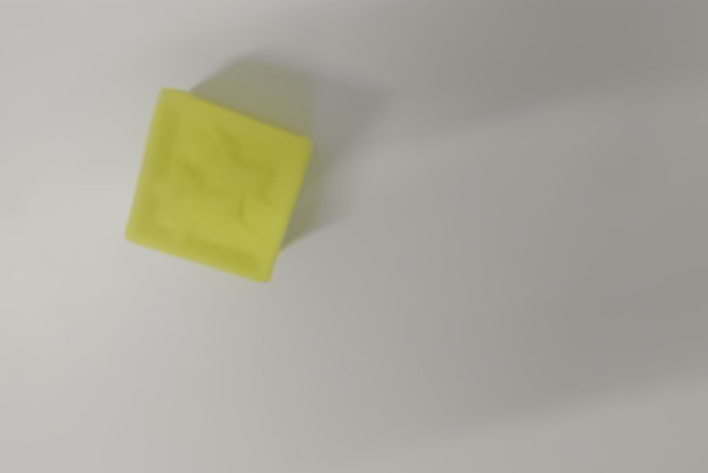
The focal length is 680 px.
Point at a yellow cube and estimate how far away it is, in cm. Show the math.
Position in the image: (222, 175)
Edges: (144, 161), (292, 211)
Size in pixels = sqrt((292 - 144)^2 + (211 - 161)^2) = 156 px
Real size ≈ 5.3 cm
Depth = focal length * real size / size in pixels = 680 * 5.3 / 156 = 23.1 cm
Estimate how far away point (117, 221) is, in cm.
29.1
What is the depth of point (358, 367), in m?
0.315
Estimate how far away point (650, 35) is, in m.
0.274
